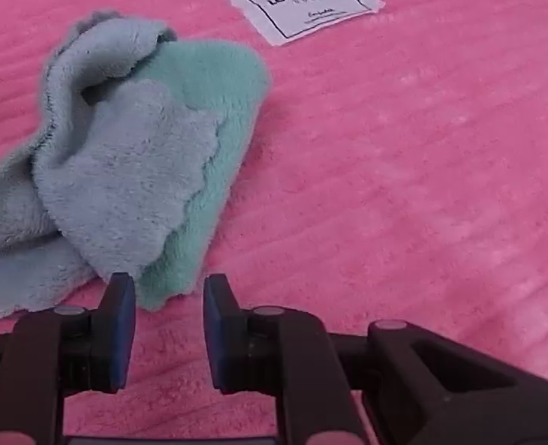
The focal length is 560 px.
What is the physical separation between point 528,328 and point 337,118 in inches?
5.29

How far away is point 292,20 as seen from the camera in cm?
32.7

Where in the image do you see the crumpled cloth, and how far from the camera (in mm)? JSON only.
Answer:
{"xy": [123, 151], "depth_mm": 199}

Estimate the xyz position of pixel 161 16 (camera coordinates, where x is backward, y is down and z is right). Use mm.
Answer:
(-330, -129, -69)

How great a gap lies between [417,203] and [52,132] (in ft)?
0.500

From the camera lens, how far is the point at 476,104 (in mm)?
279

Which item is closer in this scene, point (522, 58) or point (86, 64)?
point (86, 64)

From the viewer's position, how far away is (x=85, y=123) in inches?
8.21

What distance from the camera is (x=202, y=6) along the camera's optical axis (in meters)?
0.340

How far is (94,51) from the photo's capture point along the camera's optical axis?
0.706 feet

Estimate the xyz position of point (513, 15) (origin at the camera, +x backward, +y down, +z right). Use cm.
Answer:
(-34.3, -13.5, 17.1)

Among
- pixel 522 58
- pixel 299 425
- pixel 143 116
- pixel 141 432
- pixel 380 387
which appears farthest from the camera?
pixel 522 58

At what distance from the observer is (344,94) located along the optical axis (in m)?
0.281

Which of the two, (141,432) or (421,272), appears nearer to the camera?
(141,432)

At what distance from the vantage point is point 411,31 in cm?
32.2

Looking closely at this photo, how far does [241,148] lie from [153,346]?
83 mm

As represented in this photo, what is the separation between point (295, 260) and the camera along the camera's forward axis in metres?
0.214

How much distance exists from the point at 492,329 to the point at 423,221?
0.181 feet
